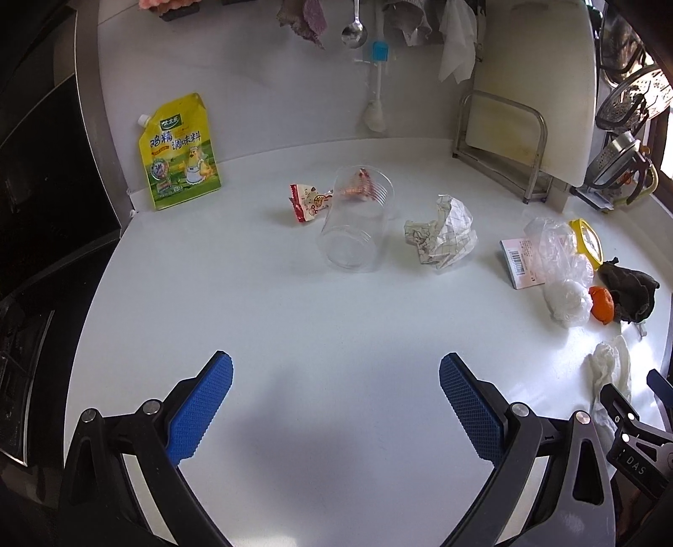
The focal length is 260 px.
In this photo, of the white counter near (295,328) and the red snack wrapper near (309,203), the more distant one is the red snack wrapper.
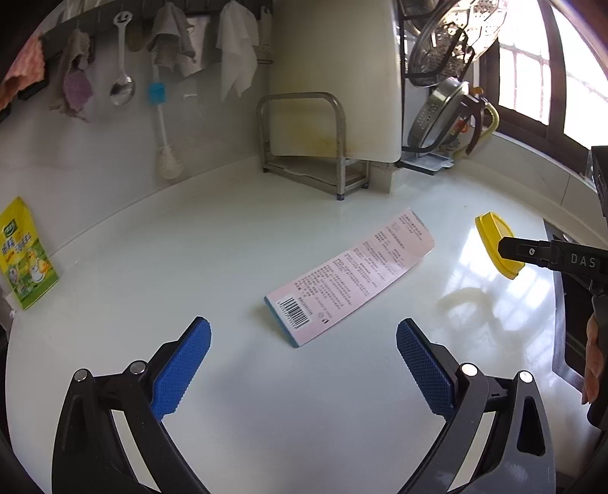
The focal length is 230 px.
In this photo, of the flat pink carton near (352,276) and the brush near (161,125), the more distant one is the brush.
